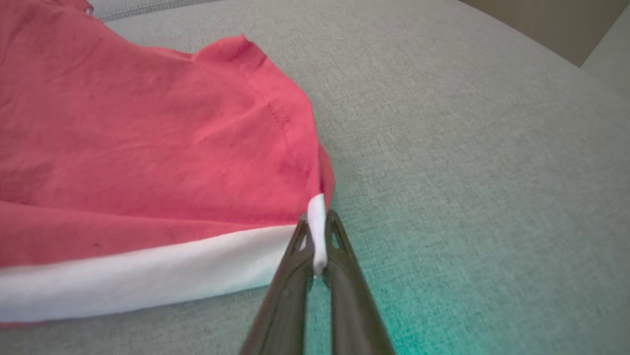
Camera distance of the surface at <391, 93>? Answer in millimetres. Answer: 181 millimetres
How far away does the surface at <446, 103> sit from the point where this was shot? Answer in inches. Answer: 6.8 inches
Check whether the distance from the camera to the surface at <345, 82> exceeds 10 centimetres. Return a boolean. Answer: true
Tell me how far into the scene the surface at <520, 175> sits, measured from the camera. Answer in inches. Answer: 5.5 inches
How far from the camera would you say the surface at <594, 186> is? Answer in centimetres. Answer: 13.6 centimetres
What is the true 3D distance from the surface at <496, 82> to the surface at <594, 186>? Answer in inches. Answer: 3.8 inches
